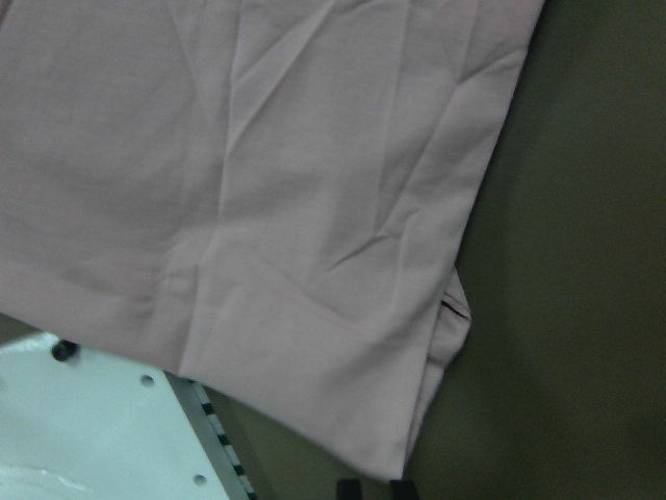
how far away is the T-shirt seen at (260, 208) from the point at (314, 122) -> 2 inches.
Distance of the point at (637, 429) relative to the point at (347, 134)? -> 7 inches.
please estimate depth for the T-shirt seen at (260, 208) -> 8 inches.
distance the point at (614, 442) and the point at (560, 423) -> 1 inch.
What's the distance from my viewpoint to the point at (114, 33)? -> 8 inches.
